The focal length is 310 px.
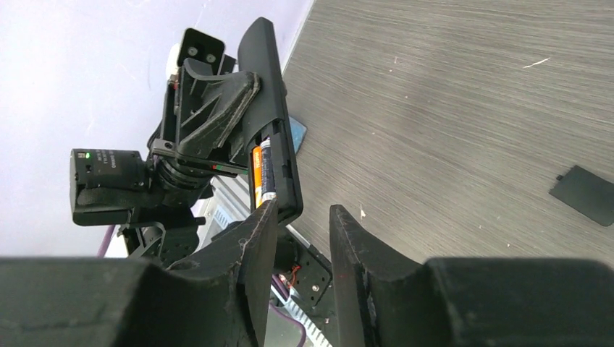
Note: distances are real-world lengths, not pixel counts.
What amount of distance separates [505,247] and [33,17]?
0.702 m

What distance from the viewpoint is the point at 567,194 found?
325 mm

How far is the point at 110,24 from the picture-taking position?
0.506 meters

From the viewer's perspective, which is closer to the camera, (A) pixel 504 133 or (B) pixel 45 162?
(A) pixel 504 133

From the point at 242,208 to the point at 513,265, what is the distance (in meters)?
0.674

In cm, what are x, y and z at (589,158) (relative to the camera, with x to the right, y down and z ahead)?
(29.0, -1.6, 32.1)

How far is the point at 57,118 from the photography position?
521 mm

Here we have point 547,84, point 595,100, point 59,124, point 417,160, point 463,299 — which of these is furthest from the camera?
point 59,124

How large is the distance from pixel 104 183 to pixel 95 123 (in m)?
0.377

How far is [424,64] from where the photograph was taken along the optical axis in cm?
45.5

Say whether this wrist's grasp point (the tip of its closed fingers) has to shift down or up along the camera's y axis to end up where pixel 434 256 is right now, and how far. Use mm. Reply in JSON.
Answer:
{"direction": "down", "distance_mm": 90}

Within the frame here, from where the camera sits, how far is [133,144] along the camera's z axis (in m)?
0.618

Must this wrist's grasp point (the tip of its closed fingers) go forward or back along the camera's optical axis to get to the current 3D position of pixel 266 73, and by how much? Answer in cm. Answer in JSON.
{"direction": "forward", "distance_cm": 4.5}

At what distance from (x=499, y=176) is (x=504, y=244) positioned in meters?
0.080

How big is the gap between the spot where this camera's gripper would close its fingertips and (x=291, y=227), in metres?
0.444

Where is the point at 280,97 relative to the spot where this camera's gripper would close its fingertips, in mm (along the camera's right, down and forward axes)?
(-14, -62, 35)

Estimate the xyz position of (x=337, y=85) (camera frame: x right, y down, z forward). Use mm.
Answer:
(52, -159, 558)

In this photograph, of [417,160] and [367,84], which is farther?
[367,84]

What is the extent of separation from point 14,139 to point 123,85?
18.4cm

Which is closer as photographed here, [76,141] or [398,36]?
[398,36]

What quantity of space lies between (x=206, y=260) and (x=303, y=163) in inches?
20.08

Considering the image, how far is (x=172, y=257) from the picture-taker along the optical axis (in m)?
0.337

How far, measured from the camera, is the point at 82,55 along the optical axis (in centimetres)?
50.2

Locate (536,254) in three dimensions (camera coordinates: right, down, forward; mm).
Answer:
(248, 87, 337)

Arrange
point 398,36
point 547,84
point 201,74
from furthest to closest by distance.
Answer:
point 398,36, point 547,84, point 201,74

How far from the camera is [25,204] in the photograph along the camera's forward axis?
552 mm

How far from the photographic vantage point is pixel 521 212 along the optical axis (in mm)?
352
